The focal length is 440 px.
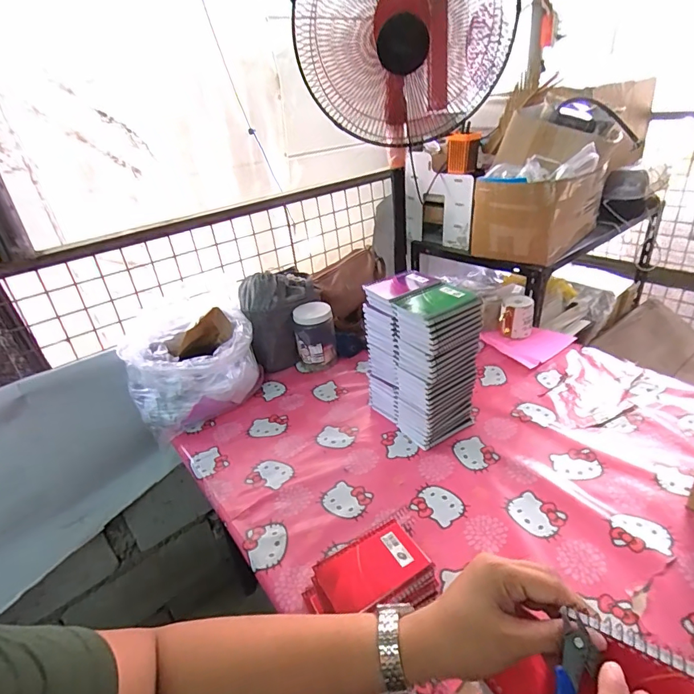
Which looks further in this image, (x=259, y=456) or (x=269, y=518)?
(x=259, y=456)

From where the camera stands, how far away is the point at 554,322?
129.0cm

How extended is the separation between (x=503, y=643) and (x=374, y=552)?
0.999 feet

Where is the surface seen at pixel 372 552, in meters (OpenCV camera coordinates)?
(0.034, 0.273, 0.578)

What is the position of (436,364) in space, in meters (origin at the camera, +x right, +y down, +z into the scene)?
(0.156, 0.031, 0.754)

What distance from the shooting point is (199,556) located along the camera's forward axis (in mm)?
1230

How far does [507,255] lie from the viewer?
1172mm

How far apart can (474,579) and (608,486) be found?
532 mm

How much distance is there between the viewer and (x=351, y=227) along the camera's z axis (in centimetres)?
136.3

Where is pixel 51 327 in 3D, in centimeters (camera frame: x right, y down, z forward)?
(-62.6, -4.2, 92.1)

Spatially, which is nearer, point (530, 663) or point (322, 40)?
point (530, 663)

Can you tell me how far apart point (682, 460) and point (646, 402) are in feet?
0.54

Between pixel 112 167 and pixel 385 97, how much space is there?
1158 mm

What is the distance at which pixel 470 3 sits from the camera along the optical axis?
2.17 m

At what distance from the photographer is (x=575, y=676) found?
0.27 meters

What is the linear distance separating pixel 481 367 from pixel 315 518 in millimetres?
565

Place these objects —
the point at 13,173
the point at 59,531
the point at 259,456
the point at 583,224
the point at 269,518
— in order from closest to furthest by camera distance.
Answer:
the point at 269,518
the point at 259,456
the point at 59,531
the point at 583,224
the point at 13,173

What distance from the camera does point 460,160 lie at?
1.26 metres

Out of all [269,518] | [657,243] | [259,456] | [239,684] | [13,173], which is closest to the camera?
[239,684]

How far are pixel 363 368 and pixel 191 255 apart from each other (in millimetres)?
504

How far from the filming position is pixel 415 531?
0.66m

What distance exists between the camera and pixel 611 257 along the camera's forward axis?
1.81 metres

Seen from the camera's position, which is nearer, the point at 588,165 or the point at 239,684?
the point at 239,684
